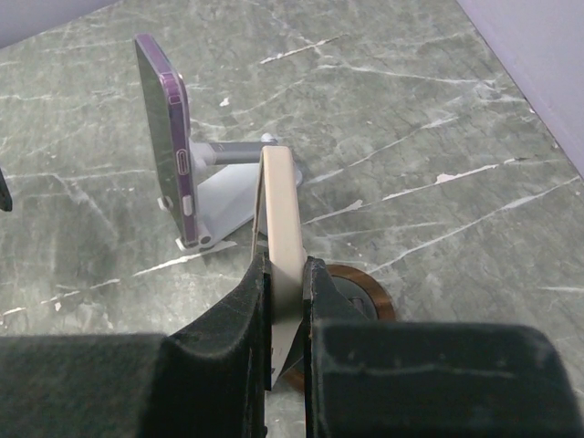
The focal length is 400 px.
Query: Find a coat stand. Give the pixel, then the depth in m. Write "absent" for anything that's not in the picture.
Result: absent
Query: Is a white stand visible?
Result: Yes.
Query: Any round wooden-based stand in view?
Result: Yes.
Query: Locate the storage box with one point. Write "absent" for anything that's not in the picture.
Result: absent
